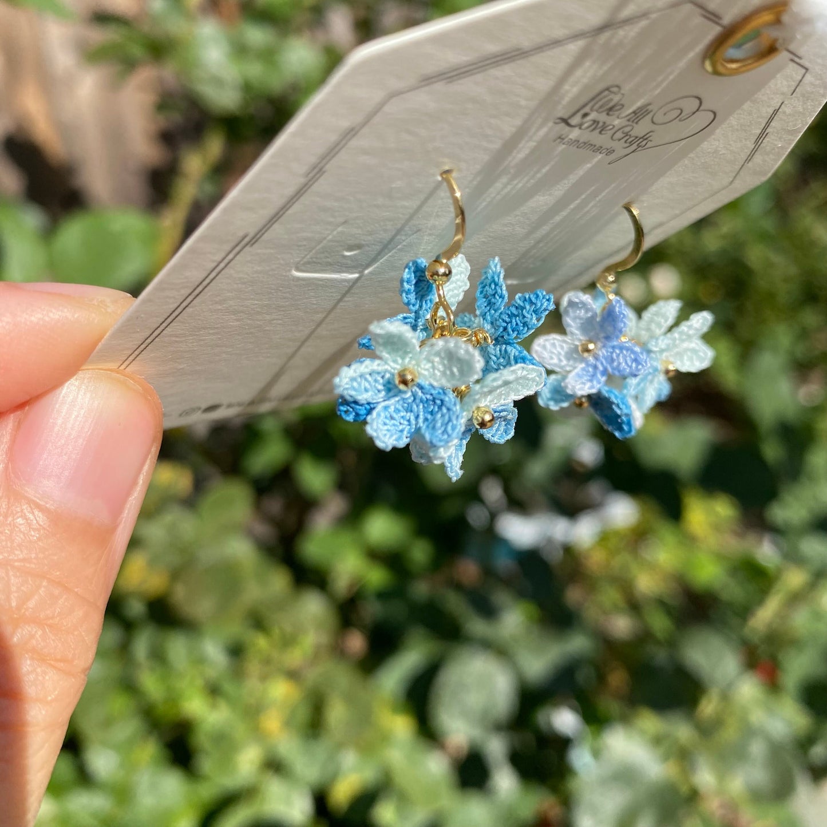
Q: What is the depth value of the gold earring wire near x=442, y=260? Report lengths in inches.
A: 3.9 inches.
Q: distance camera the crochet flower earring near x=445, y=359
Report lengths in inches.
A: 3.8 inches.
Q: distance the blue crochet flower near x=408, y=387 and the gold earring wire near x=442, y=260
Report lengths in inches.
A: 0.5 inches.
Q: For pixel x=35, y=652 and pixel x=647, y=29, which is farther from the camera?
A: Pixel x=35, y=652.
Q: how far away is the blue crochet flower near x=408, y=387 from the camera in this shot
Report lengths in inches.
A: 3.9 inches.
Q: Say the depth of pixel x=396, y=106. Report lengths in inches.
A: 3.3 inches.
